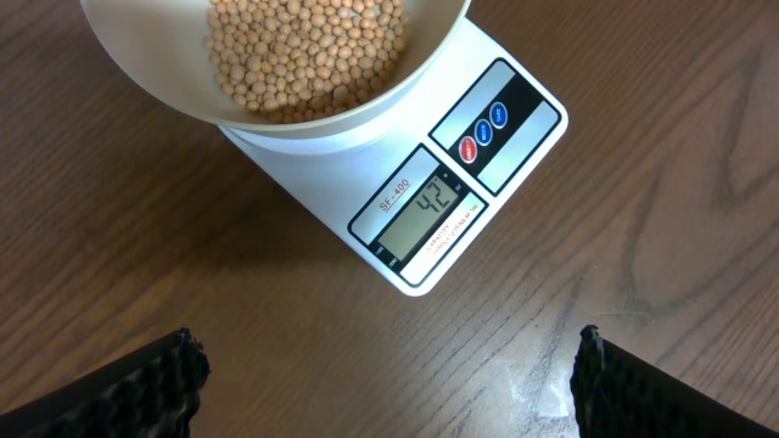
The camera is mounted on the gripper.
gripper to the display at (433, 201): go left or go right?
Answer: Right.
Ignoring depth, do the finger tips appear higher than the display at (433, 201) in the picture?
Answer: Nope.
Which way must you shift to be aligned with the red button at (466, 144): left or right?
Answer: Right.
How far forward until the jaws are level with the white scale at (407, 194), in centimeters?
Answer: 14.9 cm.
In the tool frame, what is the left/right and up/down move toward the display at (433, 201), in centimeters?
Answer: 2.5 cm right, then 2.3 cm down.
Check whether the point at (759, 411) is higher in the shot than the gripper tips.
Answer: Nope.
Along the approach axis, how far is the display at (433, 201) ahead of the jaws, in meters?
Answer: 0.148 m.
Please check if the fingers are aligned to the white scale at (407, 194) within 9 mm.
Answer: Nope.
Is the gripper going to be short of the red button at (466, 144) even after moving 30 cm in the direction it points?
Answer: Nope.
